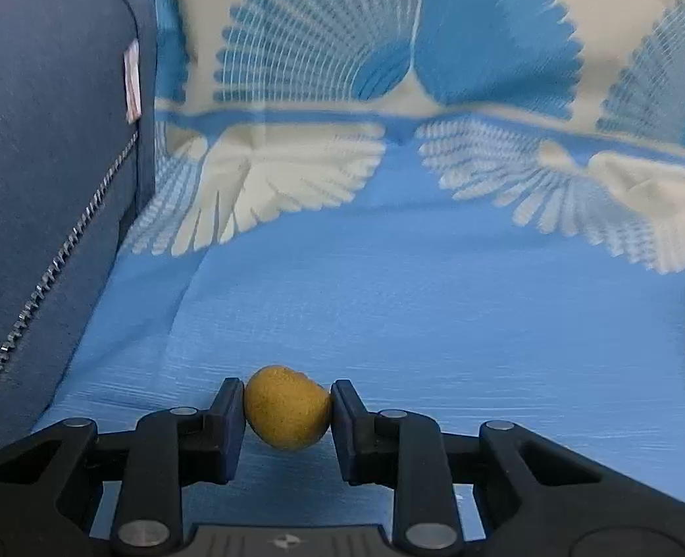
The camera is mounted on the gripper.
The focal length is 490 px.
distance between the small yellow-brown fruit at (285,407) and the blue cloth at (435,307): 12.9 cm
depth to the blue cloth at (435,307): 24.4 cm
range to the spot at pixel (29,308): 19.1 cm
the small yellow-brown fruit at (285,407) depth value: 13.2 cm
